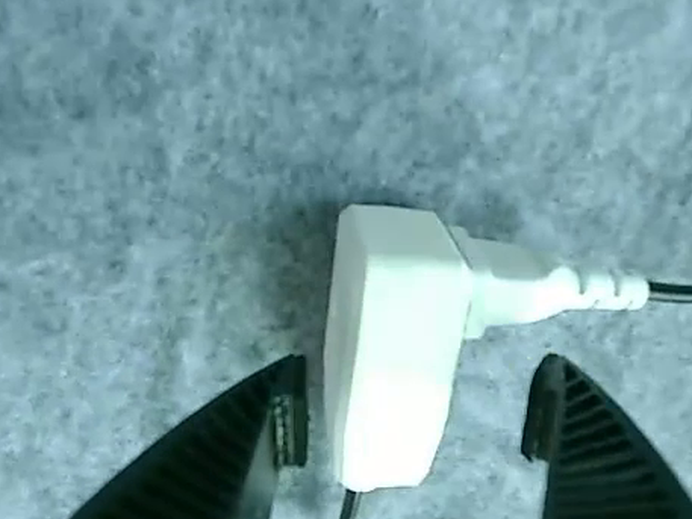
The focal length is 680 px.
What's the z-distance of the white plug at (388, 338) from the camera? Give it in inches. 4.3 inches
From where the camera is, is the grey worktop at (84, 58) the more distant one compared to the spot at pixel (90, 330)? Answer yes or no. No
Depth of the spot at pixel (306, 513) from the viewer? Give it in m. 0.164 meters
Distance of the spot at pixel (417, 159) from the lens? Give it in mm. 132 millimeters
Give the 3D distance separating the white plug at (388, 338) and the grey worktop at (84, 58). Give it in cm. 7.2 centimeters
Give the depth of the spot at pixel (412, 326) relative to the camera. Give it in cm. 10.8 centimeters
